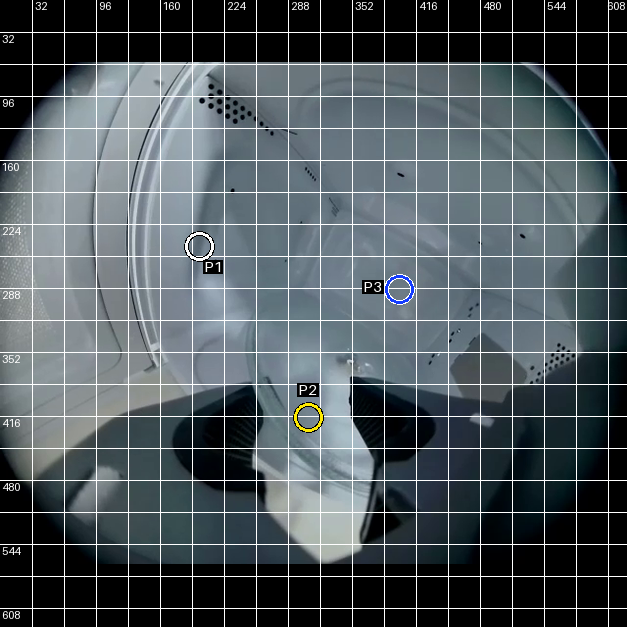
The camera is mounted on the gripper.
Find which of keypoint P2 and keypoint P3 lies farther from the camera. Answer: Keypoint P3
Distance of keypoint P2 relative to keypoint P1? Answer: Approx. 15 cm
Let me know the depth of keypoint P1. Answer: Approx. 9 cm
